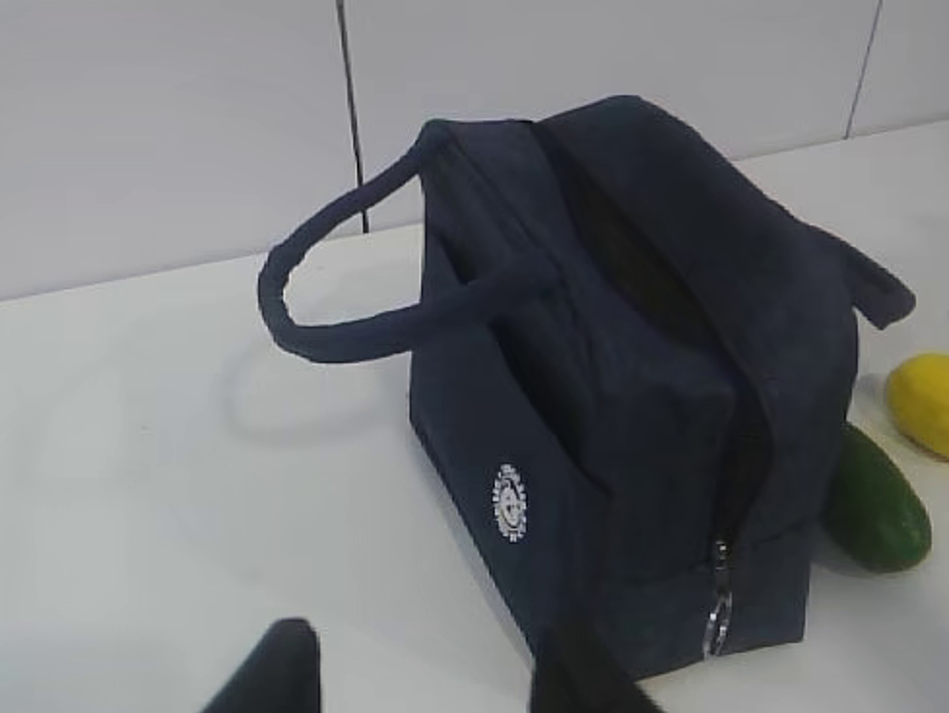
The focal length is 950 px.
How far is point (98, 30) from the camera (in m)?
0.58
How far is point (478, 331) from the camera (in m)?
0.42
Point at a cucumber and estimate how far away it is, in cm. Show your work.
Pixel: (876, 509)
Edges: (830, 537), (903, 476)
Size in the image = √((903 - 830)² + (537 - 476)²) = 95 px
True size ≈ 4.5 cm
Depth = focal length · true size / size in the image = 950 · 4.5 / 95 = 45.0 cm
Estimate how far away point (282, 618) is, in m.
0.47
